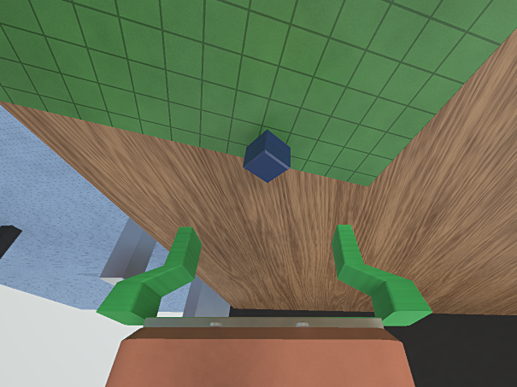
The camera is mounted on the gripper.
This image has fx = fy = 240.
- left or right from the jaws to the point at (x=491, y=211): Right
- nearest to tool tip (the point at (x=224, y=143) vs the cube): The cube
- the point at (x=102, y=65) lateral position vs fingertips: Left 98 mm
